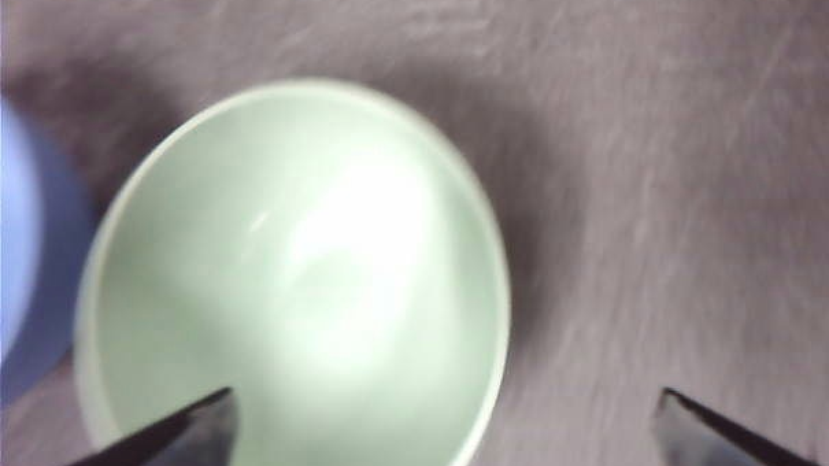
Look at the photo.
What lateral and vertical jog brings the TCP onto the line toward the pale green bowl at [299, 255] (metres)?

left: 0.055 meters, then up: 0.001 meters

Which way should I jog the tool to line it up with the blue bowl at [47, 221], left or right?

left

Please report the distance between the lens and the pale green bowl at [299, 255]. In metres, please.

around 0.223 meters

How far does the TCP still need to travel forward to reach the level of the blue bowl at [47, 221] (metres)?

around 0.104 meters

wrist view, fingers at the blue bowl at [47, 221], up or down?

up

